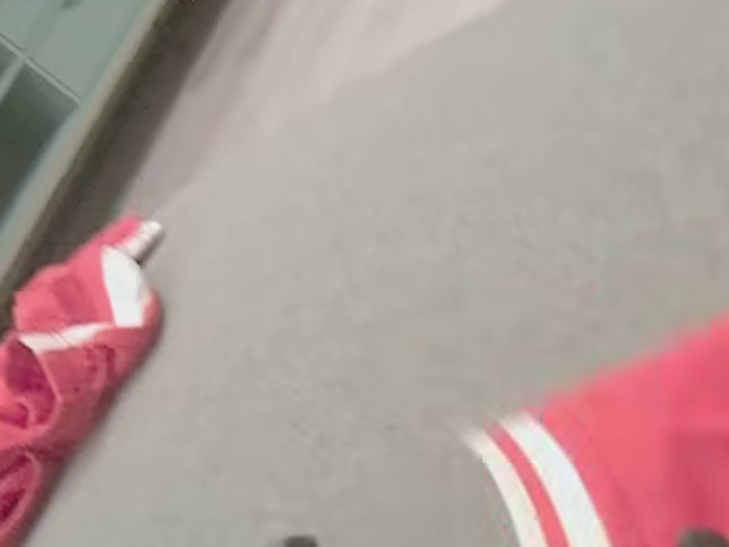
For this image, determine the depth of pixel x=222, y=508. 31.5 centimetres
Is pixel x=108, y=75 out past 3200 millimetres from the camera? no
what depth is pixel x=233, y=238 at 47.3 centimetres
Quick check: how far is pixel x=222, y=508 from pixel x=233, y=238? 18.7 centimetres
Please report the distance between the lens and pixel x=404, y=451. 25.4 centimetres
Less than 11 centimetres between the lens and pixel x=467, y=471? no
